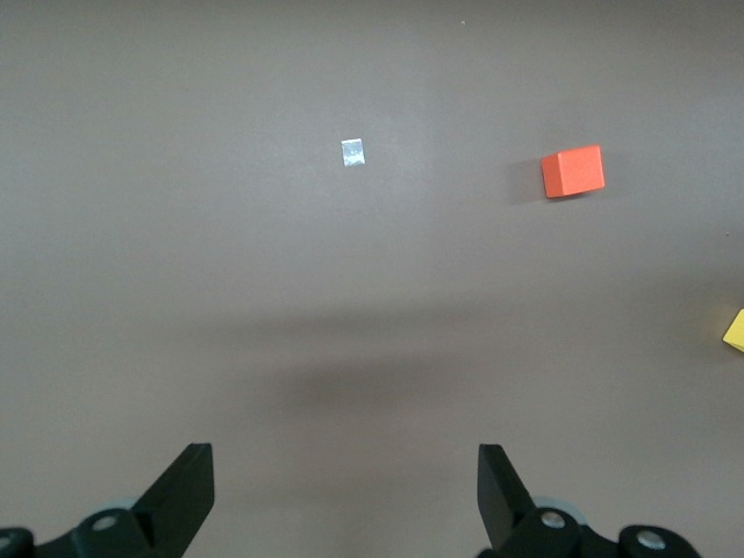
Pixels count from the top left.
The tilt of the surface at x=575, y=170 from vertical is 87 deg.
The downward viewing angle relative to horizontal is 83 deg.
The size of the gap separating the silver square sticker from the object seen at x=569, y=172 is 21.3 cm.
